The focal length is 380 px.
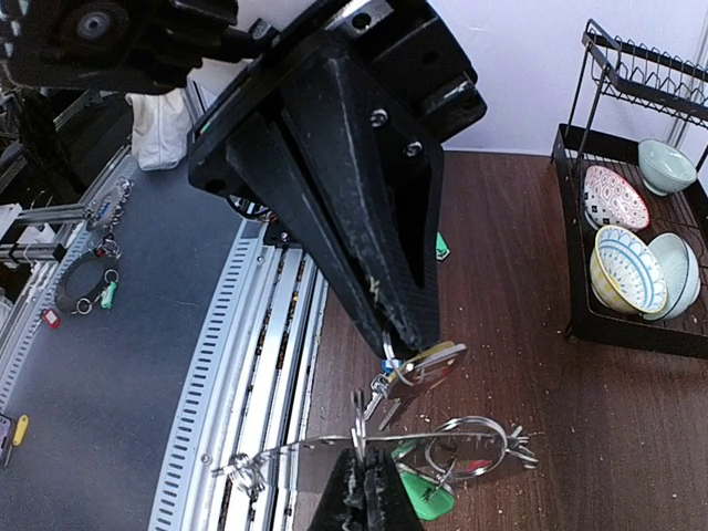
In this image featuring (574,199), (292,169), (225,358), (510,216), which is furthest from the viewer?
(510,216)

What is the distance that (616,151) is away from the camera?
56.2 centimetres

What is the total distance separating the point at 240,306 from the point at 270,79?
0.402m

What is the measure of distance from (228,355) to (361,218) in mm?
387

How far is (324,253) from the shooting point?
0.309 ft

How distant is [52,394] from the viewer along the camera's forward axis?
38.7cm

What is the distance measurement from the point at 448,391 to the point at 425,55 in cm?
34.4

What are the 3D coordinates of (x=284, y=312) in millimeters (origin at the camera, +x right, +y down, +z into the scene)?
(-92, 63, 456)

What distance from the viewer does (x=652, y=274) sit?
0.377 m

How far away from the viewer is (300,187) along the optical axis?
94 mm

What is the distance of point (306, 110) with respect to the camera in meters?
0.091

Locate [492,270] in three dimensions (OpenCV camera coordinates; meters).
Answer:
(0.175, 0.012, 0.471)

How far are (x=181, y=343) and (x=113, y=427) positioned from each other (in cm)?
14.4

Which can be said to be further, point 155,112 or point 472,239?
point 155,112

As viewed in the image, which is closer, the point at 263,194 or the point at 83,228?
the point at 263,194

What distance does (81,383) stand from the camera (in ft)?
1.307

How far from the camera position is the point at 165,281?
0.501 m
